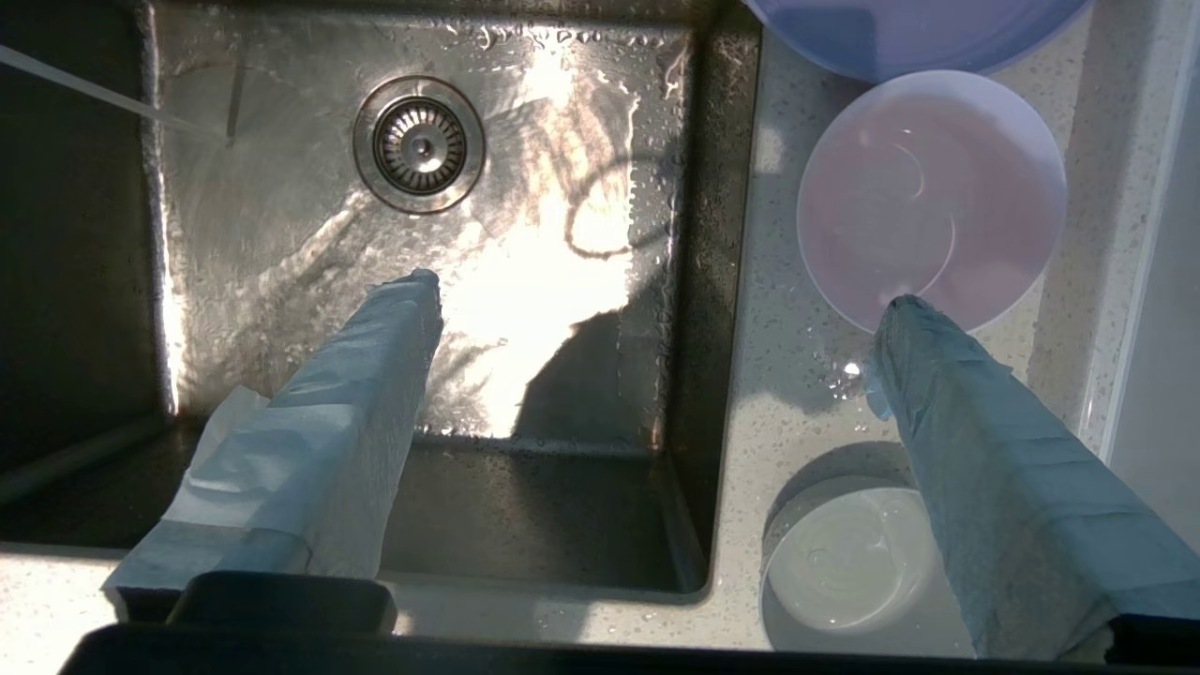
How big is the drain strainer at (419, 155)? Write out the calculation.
True size ≈ 11.7 cm
Endpoints: (414, 76), (423, 212)
Size in the image = √((423 − 414)² + (212 − 76)²) = 136 px
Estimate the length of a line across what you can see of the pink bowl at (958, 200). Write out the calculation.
True size ≈ 11.7 cm
Endpoints: (797, 202), (1066, 199)
Size in the image = √((1066 − 797)² + (202 − 199)²) = 269 px
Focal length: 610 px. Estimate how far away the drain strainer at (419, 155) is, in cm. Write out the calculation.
Depth = focal length × true size / size in the image = 610 × 11.7 / 136 = 52.5 cm
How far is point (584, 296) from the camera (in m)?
0.544
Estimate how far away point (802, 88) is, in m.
0.309
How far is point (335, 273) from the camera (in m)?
0.556
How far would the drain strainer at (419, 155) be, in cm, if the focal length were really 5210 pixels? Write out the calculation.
Depth = focal length × true size / size in the image = 5210 × 11.7 / 136 = 448.2 cm
